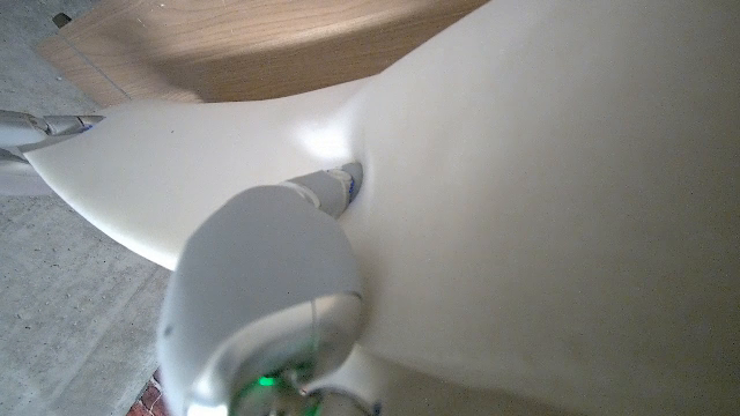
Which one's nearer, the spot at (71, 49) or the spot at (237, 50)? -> spot at (237, 50)
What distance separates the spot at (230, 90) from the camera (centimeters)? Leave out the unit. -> 46.7
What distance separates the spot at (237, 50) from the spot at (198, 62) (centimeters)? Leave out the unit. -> 11.4
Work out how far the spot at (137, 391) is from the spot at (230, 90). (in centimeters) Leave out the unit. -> 109.1
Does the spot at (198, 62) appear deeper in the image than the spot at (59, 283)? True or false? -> False
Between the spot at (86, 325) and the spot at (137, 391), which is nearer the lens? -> spot at (86, 325)
